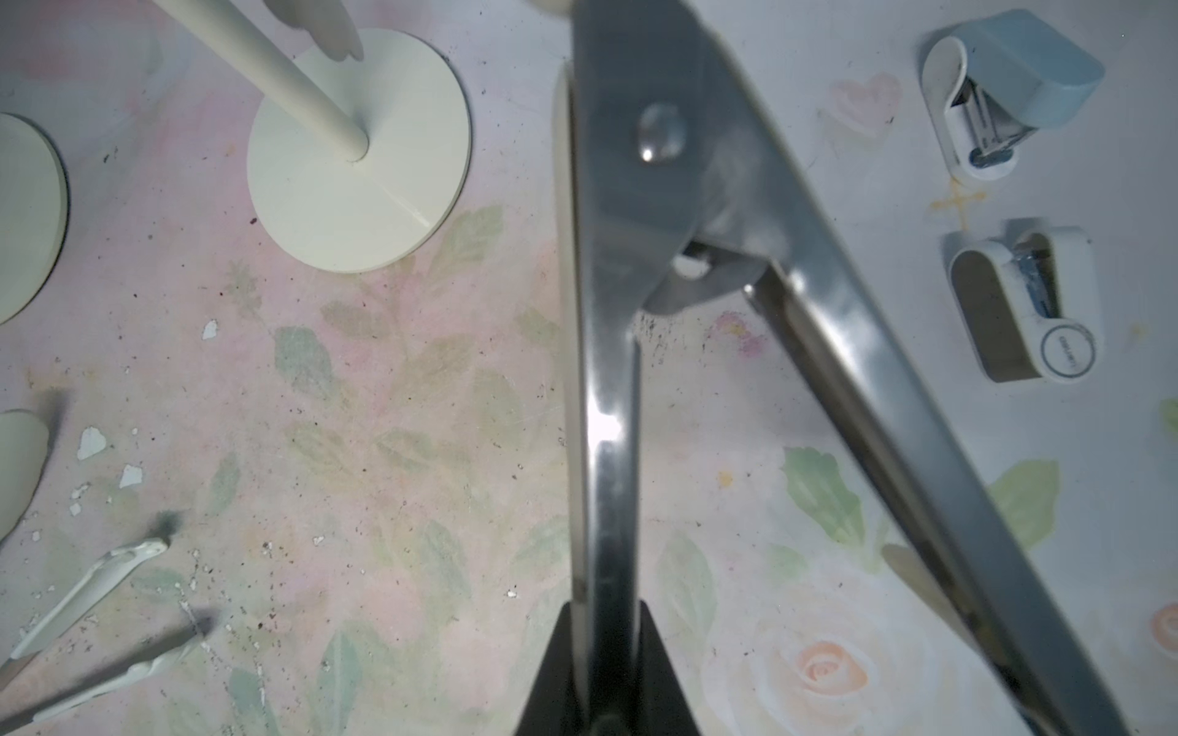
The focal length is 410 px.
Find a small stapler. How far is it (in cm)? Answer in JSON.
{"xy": [1008, 80], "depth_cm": 17.7}
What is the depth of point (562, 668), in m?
0.07
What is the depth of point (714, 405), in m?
0.22
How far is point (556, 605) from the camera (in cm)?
21.7
